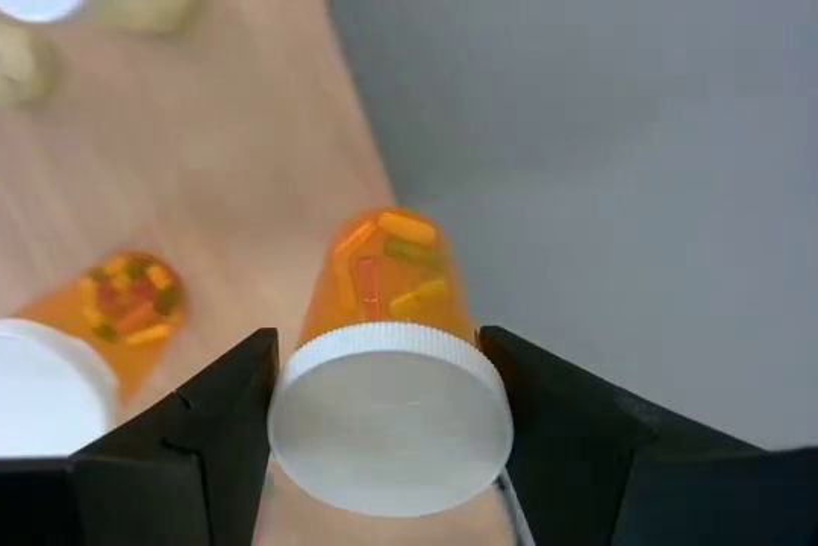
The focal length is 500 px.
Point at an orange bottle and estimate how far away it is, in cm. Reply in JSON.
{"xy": [384, 378], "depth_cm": 8.3}
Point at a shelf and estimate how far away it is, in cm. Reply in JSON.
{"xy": [226, 197], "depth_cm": 16.6}
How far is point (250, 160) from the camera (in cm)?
16.1
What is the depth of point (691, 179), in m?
0.198
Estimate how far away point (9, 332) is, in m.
0.118
